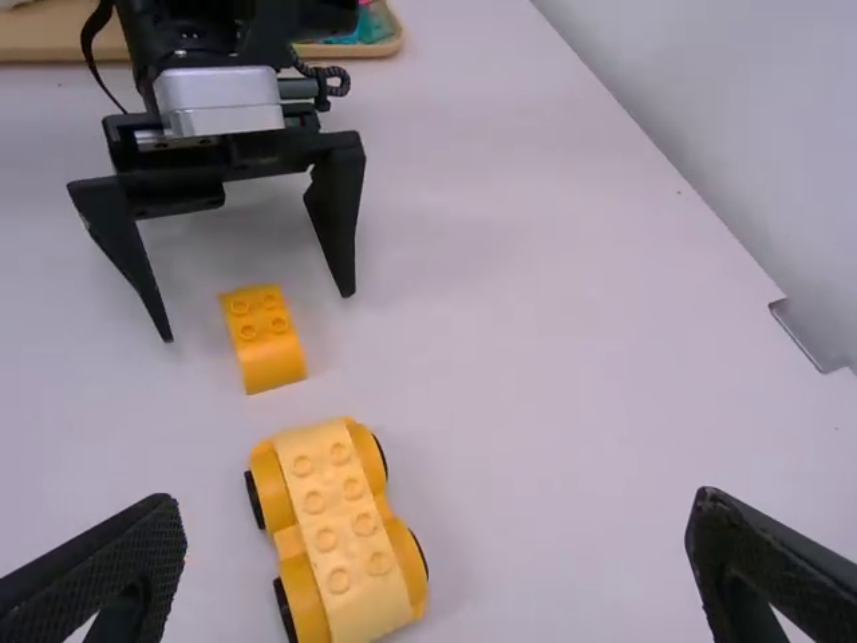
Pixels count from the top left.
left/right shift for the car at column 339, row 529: left by 0.04m
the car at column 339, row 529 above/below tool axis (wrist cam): down by 0.09m
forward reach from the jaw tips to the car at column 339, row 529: 0.08m
